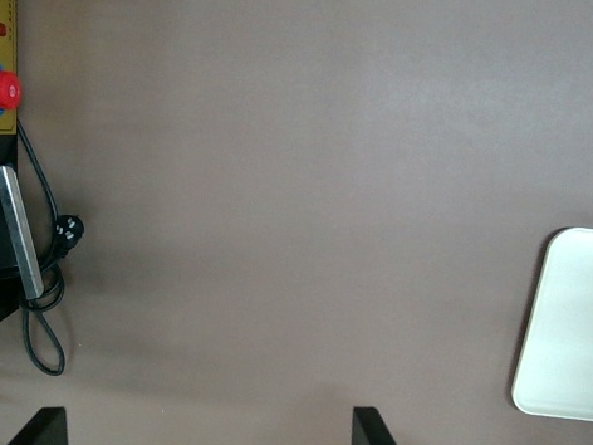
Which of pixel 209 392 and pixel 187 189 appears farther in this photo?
pixel 209 392

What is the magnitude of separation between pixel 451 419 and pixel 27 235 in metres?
0.588

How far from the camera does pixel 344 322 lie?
63.9 centimetres

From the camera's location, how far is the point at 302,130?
0.593 m

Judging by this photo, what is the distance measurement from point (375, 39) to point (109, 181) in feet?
1.182

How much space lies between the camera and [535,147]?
2.000 feet

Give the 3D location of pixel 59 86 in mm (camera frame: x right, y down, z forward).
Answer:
(-284, -164, 568)

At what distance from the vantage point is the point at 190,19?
56.6cm

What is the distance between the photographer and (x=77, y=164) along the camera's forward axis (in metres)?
0.586

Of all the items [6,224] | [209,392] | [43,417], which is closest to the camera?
[43,417]

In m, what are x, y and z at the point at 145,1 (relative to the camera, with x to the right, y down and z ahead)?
(-0.176, -0.256, 0.561)

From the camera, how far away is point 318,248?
619mm

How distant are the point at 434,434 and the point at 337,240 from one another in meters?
0.307

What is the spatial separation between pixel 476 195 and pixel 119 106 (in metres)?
0.448

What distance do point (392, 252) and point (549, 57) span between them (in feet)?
0.947

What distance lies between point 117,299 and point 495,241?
19.27 inches

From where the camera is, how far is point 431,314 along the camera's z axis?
64.2cm

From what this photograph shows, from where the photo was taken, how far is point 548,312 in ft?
2.110

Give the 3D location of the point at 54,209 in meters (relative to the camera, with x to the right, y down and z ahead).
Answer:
(-0.301, -0.017, 0.586)

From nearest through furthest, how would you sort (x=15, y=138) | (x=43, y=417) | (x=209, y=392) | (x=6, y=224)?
(x=43, y=417) < (x=6, y=224) < (x=15, y=138) < (x=209, y=392)

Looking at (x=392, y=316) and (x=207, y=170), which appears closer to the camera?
(x=207, y=170)

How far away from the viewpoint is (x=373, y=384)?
2.148 feet

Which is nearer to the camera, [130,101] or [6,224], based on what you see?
[6,224]
